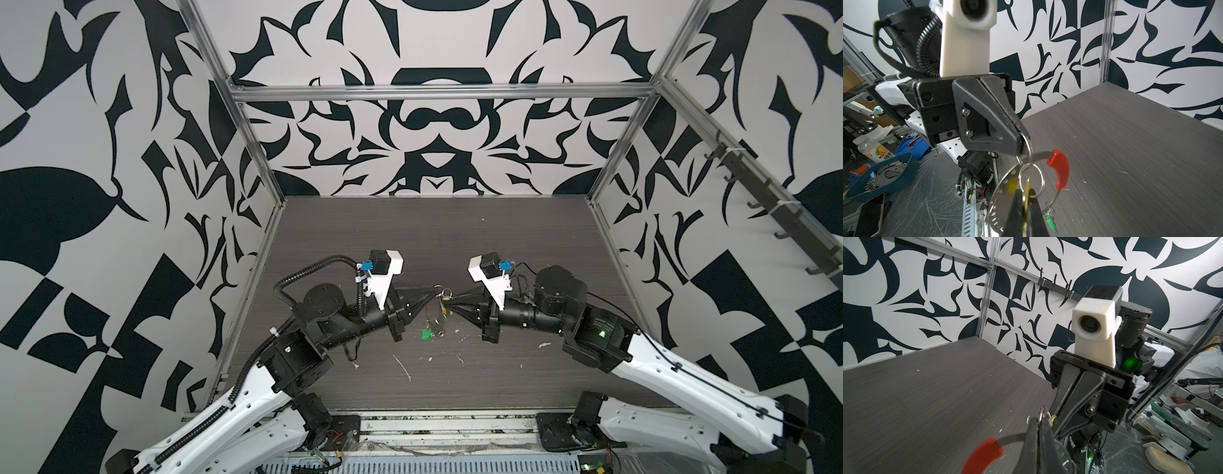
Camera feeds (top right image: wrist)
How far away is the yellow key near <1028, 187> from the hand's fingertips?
8 mm.

